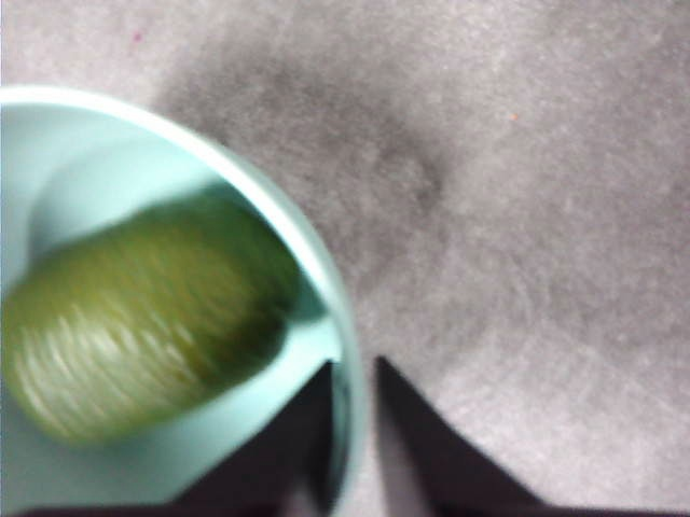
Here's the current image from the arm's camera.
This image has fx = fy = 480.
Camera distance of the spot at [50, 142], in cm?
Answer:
11.7 cm.
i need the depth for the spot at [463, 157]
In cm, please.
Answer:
12.8 cm.
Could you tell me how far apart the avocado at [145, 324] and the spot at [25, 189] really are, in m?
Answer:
0.059 m.
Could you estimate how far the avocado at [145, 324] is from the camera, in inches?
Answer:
4.0 in.
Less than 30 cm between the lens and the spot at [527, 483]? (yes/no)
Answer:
Yes.
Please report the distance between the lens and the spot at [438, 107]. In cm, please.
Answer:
12.7 cm.
